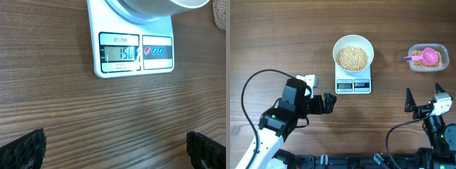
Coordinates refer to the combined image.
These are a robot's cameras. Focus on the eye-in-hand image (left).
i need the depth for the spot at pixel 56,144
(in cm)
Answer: Approximately 19.1 cm.
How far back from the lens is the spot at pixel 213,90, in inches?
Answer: That's 13.8 in.
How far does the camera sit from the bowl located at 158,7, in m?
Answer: Estimated at 0.169 m.
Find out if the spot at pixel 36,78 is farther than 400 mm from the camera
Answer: No
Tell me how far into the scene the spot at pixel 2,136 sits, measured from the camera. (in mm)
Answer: Looks like 168 mm.
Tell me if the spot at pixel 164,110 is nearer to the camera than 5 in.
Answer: No
